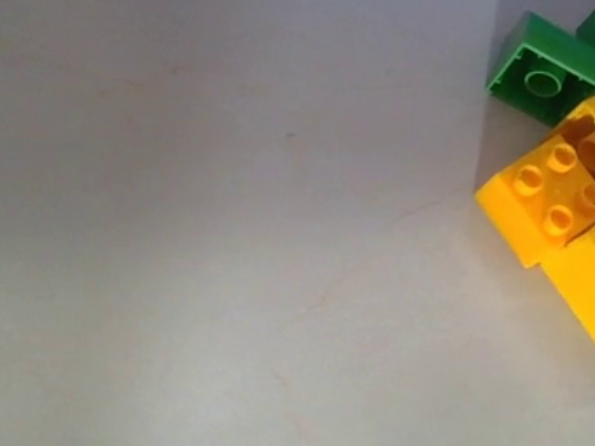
Input: which is nearer, the spot at pixel column 202, row 88 or the spot at pixel column 121, row 441
Output: spot at pixel column 121, row 441
Input: how far away is the spot at pixel column 328, row 287 from the camera in this shot
In centimetres, please. Just the number.
Output: 21.5
Input: how far is it the spot at pixel column 230, row 404 to the spot at pixel column 181, row 389
In centimetres, please. Just the number.
Output: 1.4
Input: Checking: how far is the spot at pixel column 121, row 441 from the spot at pixel column 202, row 88? In centimetres, please. Just the number.
Output: 11.2
